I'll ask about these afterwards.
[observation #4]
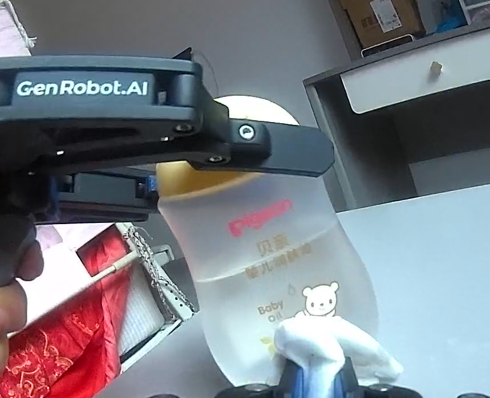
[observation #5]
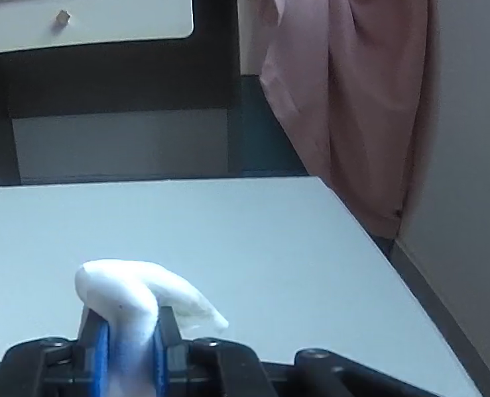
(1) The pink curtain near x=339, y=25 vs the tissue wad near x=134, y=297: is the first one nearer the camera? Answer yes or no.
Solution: no
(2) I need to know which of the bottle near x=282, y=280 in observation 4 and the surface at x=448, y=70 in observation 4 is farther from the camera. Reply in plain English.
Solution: Comparing the bottle near x=282, y=280 in observation 4 with the surface at x=448, y=70 in observation 4, the object at greater depth is the surface at x=448, y=70 in observation 4.
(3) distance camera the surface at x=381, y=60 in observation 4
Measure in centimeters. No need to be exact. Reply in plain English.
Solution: The range from the camera to the surface at x=381, y=60 in observation 4 is 107 centimetres.
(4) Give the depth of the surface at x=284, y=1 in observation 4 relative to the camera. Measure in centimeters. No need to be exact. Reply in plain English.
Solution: From where the picture was taken, the surface at x=284, y=1 in observation 4 is about 175 centimetres away.
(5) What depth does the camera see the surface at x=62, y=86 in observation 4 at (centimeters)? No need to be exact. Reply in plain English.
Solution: The surface at x=62, y=86 in observation 4 lies at roughly 10 centimetres from the camera.
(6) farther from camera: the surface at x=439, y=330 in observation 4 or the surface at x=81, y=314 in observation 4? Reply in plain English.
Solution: Between the surface at x=439, y=330 in observation 4 and the surface at x=81, y=314 in observation 4, the more distant from the lens is the surface at x=81, y=314 in observation 4.
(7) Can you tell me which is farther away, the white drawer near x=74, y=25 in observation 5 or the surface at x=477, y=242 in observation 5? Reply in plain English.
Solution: Comparing the white drawer near x=74, y=25 in observation 5 with the surface at x=477, y=242 in observation 5, the object at greater depth is the white drawer near x=74, y=25 in observation 5.
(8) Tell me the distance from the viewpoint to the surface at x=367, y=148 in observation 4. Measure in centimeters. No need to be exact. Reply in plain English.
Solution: By my estimate, the surface at x=367, y=148 in observation 4 is 141 centimetres from the camera.
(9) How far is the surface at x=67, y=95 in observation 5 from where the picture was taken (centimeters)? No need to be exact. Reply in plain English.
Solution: The distance from the camera to the surface at x=67, y=95 in observation 5 is 156 centimetres.
